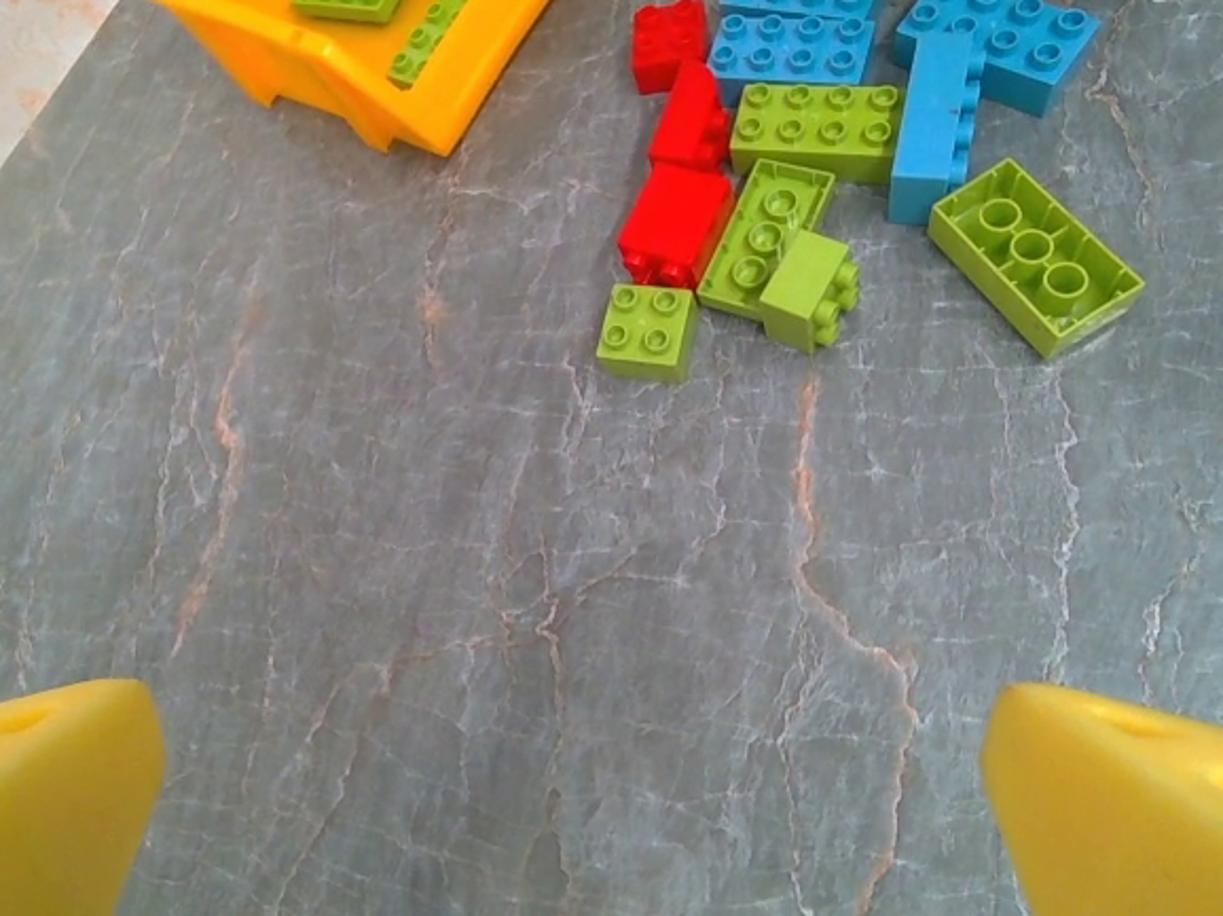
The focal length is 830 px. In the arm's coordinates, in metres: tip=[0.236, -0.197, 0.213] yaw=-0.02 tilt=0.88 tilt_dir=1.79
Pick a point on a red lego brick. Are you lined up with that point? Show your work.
Red lego brick: pixel (669, 34)
Where the gripper would land, going straight down: (748, 741)
Gap right in the picture ≈ -0.004 m
Gap up in the picture ≈ 0.283 m
Picture right, in the arm's axes = (cos(yaw), sin(yaw)) = (cos(-0.02), sin(-0.02)) = (1.000, -0.020)
Picture up, in the arm's axes = (-sin(yaw), cos(yaw)) = (0.020, 1.000)
Move = gap right · picture right + gap up · picture up = -0.004 · (1.000, -0.020) + 0.283 · (0.020, 1.000) = (0.002, 0.283) m
New position = tip + move = (0.236, -0.197) + (0.002, 0.283) = (0.238, 0.086) m
Distance to move = √(0.002² + 0.283²) = 0.283 m
Lined up (within 0.02 m)? 0.283 ≥ 0.02, so no
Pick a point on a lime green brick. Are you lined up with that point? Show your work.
Lime green brick: pixel (838, 130)
Where the gripper would land, going straight down: (748, 741)
Gap right in the picture ≈ 0.058 m
Gap up in the picture ≈ 0.218 m
Picture right, in the arm's axes = (cos(yaw), sin(yaw)) = (cos(-0.02), sin(-0.02)) = (1.000, -0.020)
Picture up, in the arm's axes = (-sin(yaw), cos(yaw)) = (0.020, 1.000)
Move = gap right · picture right + gap up · picture up = 0.058 · (1.000, -0.020) + 0.218 · (0.020, 1.000) = (0.062, 0.217) m
New position = tip + move = (0.236, -0.197) + (0.062, 0.217) = (0.298, 0.020) m
Distance to move = √(0.062² + 0.217²) = 0.226 m
Lined up (within 0.02 m)? 0.226 ≥ 0.02, so no
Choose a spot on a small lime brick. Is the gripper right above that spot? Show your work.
Small lime brick: pixel (650, 320)
Where the gripper would land, going straight down: (748, 741)
Gap right in the picture ≈ -0.021 m
Gap up in the picture ≈ 0.149 m
Picture right, in the arm's axes = (cos(yaw), sin(yaw)) = (cos(-0.02), sin(-0.02)) = (1.000, -0.020)
Picture up, in the arm's axes = (-sin(yaw), cos(yaw)) = (0.020, 1.000)
Move = gap right · picture right + gap up · picture up = -0.021 · (1.000, -0.020) + 0.149 · (0.020, 1.000) = (-0.018, 0.149) m
New position = tip + move = (0.236, -0.197) + (-0.018, 0.149) = (0.218, -0.048) m
Distance to move = √((-0.018)² + 0.149²) = 0.150 m
Lined up (within 0.02 m)? 0.150 ≥ 0.02, so no
